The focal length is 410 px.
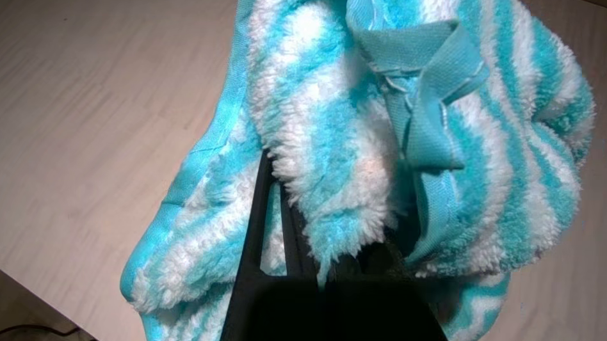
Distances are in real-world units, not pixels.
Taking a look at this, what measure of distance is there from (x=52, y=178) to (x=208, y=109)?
17.1 cm

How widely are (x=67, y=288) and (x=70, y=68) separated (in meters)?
0.245

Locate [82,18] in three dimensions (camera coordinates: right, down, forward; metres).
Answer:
(-0.267, -0.183, 0.475)

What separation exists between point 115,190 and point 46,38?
22.4cm

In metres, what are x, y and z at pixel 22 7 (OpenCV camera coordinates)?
(-0.349, -0.203, 0.484)

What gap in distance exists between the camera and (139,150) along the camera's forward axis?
0.409 meters

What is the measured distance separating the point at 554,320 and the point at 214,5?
0.462 metres

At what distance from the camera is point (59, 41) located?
0.462m

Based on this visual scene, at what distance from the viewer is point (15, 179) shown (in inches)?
15.60

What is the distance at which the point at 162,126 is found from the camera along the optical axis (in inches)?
16.49

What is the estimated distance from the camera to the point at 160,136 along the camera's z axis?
415 millimetres

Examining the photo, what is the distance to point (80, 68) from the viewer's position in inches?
17.59

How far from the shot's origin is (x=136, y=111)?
42.6cm

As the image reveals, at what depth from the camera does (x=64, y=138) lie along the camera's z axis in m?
0.413
